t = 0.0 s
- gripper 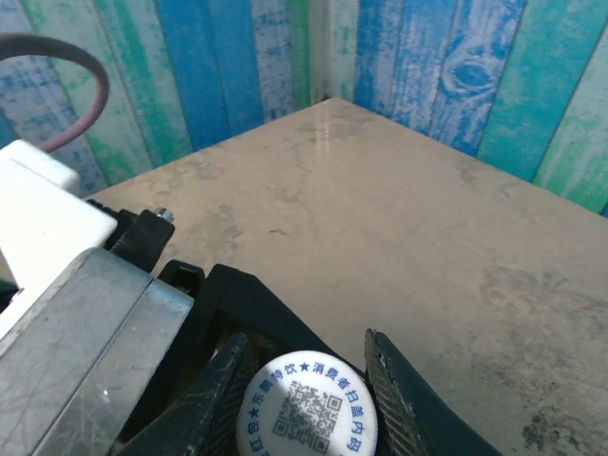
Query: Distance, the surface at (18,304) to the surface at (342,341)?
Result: 32.7 cm.
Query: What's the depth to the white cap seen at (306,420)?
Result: 7.4 cm.
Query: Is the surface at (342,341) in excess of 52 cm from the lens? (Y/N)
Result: N.
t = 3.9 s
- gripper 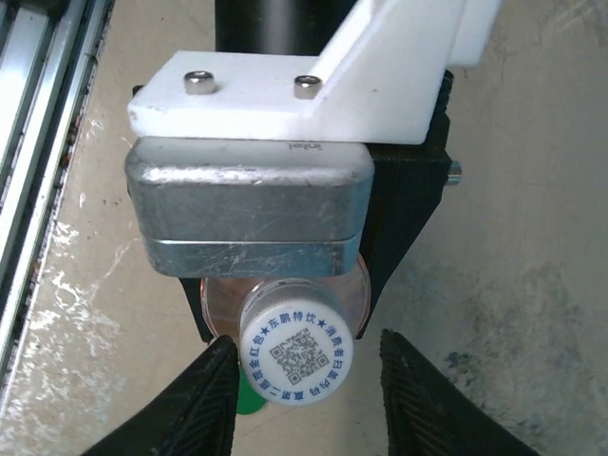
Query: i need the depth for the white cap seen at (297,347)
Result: 9.1 cm.
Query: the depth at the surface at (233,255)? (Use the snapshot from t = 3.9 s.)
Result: 6.6 cm.
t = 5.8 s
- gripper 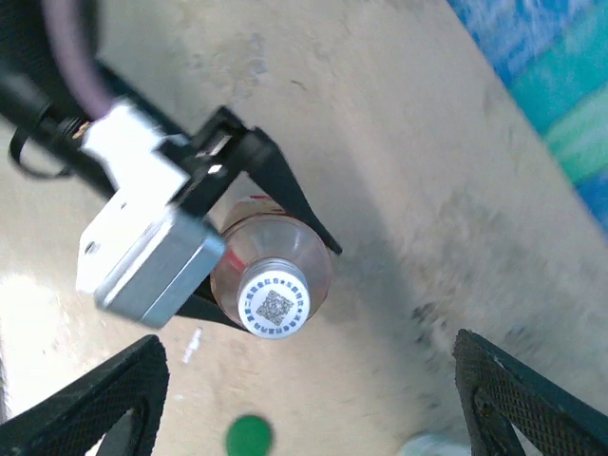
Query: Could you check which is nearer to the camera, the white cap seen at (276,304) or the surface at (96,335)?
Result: The white cap seen at (276,304).
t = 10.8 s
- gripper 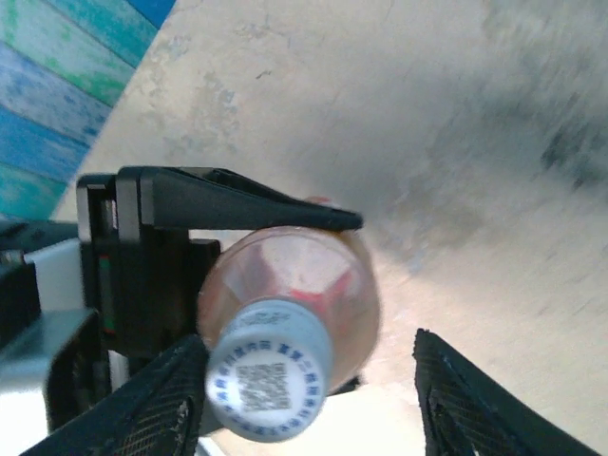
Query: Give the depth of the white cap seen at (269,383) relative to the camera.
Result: 8.6 cm.
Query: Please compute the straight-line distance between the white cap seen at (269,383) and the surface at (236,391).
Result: 0.8 cm.
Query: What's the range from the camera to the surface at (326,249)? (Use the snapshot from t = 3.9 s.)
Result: 6.7 cm.
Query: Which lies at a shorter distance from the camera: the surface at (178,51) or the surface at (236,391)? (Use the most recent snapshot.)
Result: The surface at (236,391).
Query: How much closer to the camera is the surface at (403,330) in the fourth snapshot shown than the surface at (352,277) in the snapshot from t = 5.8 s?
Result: 9.3 cm.
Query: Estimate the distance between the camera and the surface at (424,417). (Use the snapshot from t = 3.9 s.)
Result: 6.3 cm.
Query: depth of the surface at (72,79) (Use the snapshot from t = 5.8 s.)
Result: 10.2 cm.
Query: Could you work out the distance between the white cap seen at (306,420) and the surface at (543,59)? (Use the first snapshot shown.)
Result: 56.3 cm.
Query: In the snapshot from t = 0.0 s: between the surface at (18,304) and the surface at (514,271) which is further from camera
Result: The surface at (514,271).
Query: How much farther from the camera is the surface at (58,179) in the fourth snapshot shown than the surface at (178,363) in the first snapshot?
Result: 52.8 cm.
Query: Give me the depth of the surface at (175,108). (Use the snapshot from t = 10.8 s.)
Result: 52.6 cm.
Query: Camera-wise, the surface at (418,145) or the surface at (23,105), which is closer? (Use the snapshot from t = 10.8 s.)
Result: The surface at (418,145).
